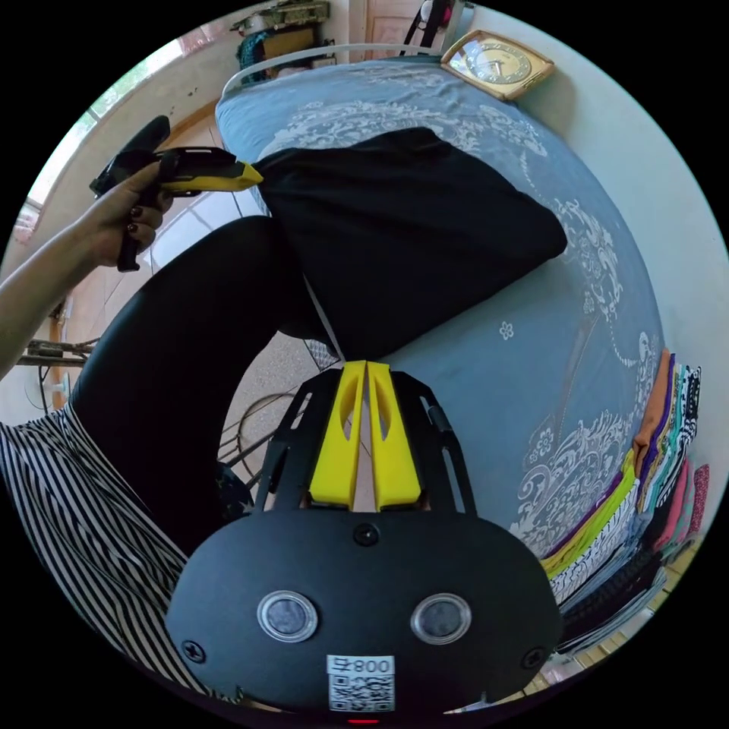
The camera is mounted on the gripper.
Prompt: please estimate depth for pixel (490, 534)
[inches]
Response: 1.7 in

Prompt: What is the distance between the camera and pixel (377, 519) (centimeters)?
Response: 4.8 cm

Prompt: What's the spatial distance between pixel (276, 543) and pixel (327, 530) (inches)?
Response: 0.5 in

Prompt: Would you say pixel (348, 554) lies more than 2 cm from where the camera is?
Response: yes

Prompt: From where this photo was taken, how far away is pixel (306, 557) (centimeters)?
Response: 3.8 cm

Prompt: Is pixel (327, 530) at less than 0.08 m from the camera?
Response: yes

